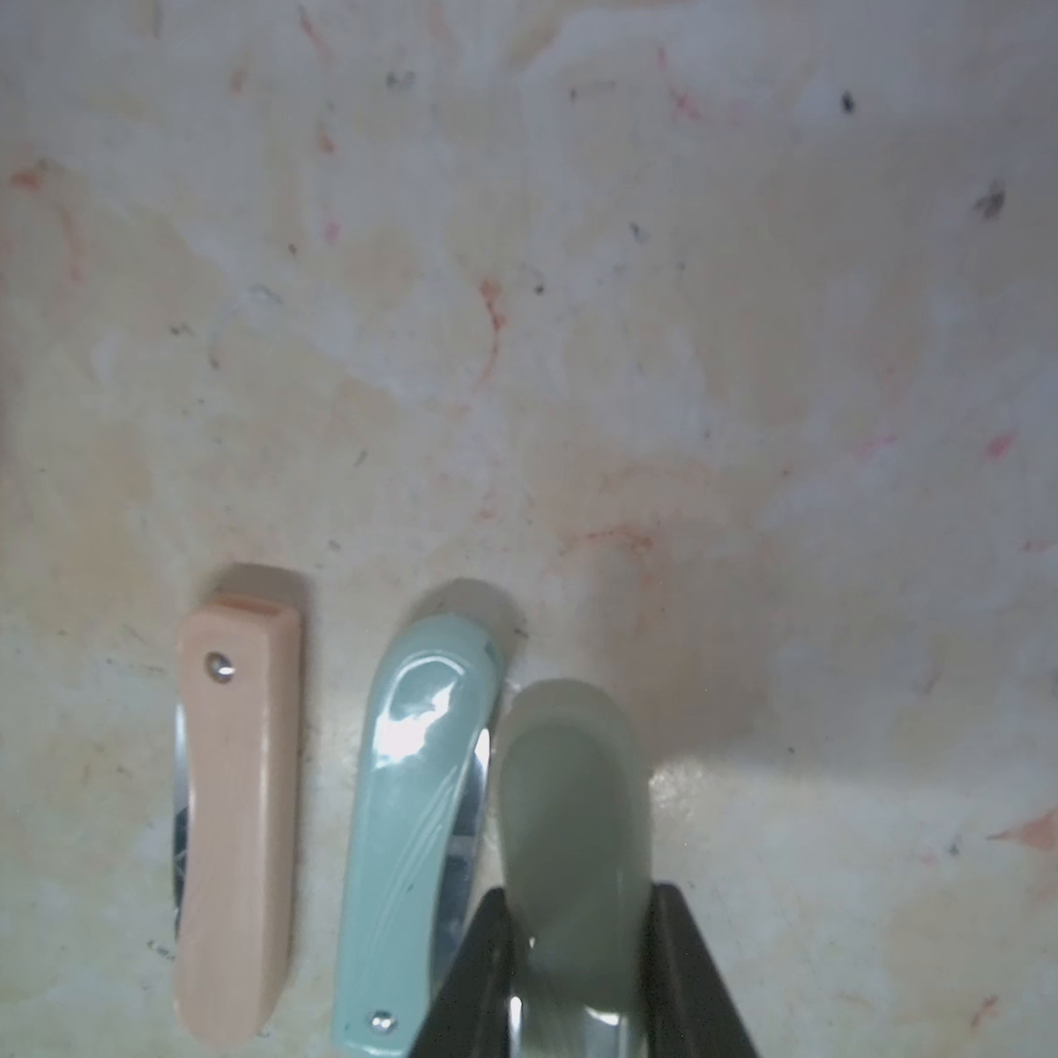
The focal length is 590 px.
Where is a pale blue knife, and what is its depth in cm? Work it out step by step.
Position in the image: (418, 813)
Endpoints: (352, 827), (479, 844)
Size in pixels = sqrt((479 - 352)^2 + (844 - 827)^2) = 128 px
Physical size ≈ 2.5 cm
Distance from the camera = focal length * physical size / size in pixels = 590 * 2.5 / 128 = 11.5 cm
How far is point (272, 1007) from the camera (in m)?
0.134
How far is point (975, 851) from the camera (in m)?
0.116
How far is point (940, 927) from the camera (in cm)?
12.1
